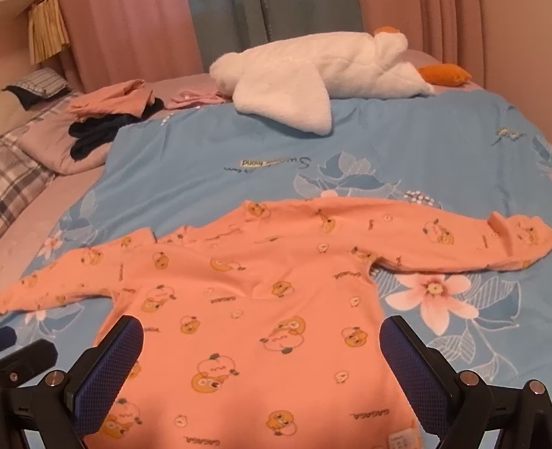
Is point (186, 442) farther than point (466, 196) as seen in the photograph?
No

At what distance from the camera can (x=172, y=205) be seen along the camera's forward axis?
496 mm

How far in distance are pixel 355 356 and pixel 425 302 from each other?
102 mm

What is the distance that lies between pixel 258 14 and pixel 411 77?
2.877 feet

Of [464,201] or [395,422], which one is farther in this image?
[464,201]

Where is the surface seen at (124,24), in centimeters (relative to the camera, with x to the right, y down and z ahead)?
(-79.4, -109.6, 109.0)

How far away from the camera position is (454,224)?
1.138 ft

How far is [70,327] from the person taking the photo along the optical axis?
30.9 centimetres

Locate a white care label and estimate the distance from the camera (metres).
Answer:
(403, 443), 0.164 metres

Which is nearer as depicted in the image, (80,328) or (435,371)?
(435,371)

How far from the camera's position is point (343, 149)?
1.817 ft

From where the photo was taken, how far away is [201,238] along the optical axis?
408 millimetres

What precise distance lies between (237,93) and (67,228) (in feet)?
1.684

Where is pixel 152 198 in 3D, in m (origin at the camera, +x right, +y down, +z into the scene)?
(-0.238, -0.053, 0.511)

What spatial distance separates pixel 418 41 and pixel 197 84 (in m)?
1.056

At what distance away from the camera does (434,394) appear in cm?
6.3

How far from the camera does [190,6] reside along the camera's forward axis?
1073 millimetres

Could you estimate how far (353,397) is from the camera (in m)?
0.209
